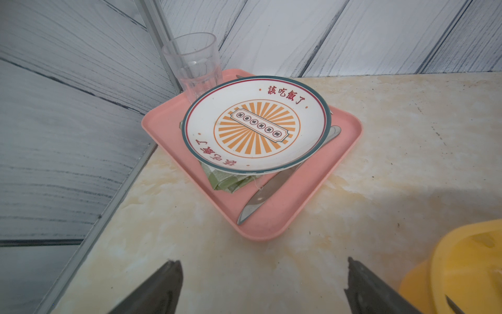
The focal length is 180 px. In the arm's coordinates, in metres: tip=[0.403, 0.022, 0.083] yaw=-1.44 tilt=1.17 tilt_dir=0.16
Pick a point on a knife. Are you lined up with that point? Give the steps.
Knife: at (260, 196)
Spot straight below the gripper: (262, 284)
Gap right in the image: about 0.001 m
Gap up in the image: about 0.077 m
Image right, in the arm's axes = (cos(yaw), sin(yaw)) = (cos(-1.44), sin(-1.44)) = (0.130, -0.991)
Image up, in the arm's axes = (-sin(yaw), cos(yaw)) = (0.991, 0.130)
Move = gap right * image right + gap up * image up = 0.001 * (0.130, -0.991) + 0.077 * (0.991, 0.130) = (0.076, 0.009) m
Target = tip + move = (0.403, 0.022) + (0.076, 0.009) = (0.479, 0.031) m
Distance to move = sqrt(0.076^2 + 0.009^2) = 0.077 m
Lined up (within 0.02 m)? 0.077 >= 0.02, so no
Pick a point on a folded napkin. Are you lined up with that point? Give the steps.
Folded napkin: at (225, 181)
Spot straight below the gripper: (262, 284)
Gap right in the image: about -0.036 m
Gap up in the image: about 0.085 m
Image right, in the arm's axes = (cos(yaw), sin(yaw)) = (cos(-1.44), sin(-1.44)) = (0.130, -0.991)
Image up, in the arm's axes = (-sin(yaw), cos(yaw)) = (0.991, 0.130)
Move = gap right * image right + gap up * image up = -0.036 * (0.130, -0.991) + 0.085 * (0.991, 0.130) = (0.080, 0.047) m
Target = tip + move = (0.403, 0.022) + (0.080, 0.047) = (0.483, 0.069) m
Distance to move = sqrt(0.080^2 + 0.047^2) = 0.093 m
Lined up (within 0.02 m)? 0.093 >= 0.02, so no
